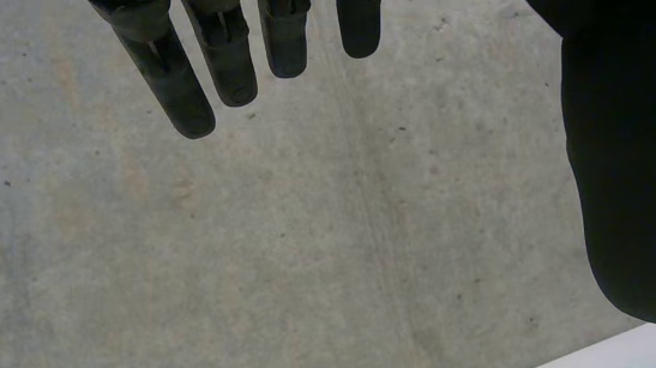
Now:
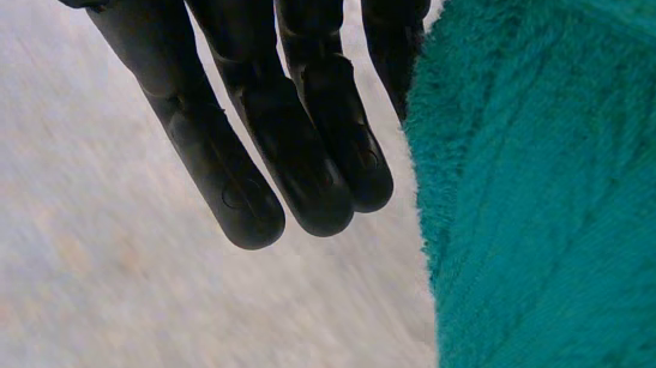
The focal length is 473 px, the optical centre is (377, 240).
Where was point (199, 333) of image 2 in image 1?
[225, 283]
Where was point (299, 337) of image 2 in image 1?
[312, 311]
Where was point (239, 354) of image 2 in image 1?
[255, 311]
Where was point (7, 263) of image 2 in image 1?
[78, 173]
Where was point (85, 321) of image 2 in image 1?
[130, 243]
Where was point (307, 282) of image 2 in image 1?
[333, 264]
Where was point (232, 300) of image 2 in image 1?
[262, 261]
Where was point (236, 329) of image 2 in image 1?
[259, 288]
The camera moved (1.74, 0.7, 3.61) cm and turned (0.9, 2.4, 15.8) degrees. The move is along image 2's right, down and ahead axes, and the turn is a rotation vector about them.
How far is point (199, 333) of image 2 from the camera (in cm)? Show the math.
Match in image 1: (225, 283)
Lens distortion: small
With the camera's turn undone = (225, 283) rotated by (-0.9, -2.4, -15.8) degrees = (222, 334)
Disparity in x = 222 − 199 = 23 px
Pixels from centre = 222 − 377 = -155 px
Depth = (focal length × move right − pixels from centre × move ahead) / disparity = (473 × 1.74 − (-155) × 3.61) / 23 = (823.02 − (-559.55)) / 23 = 1382.57 / 23 = 60.1 cm
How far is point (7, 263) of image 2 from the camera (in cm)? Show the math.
Match in image 1: (78, 173)
Lens distortion: small
With the camera's turn undone = (78, 173) rotated by (-0.9, -2.4, -15.8) degrees = (44, 268)
Disparity in x = 44 − 7 = 37 px
Pixels from centre = 44 − 377 = -333 px
Depth = (focal length × move right − pixels from centre × move ahead) / disparity = (473 × 1.74 − (-333) × 3.61) / 37 = (823.02 − (-1202.13)) / 37 = 2025.15 / 37 = 54.7 cm
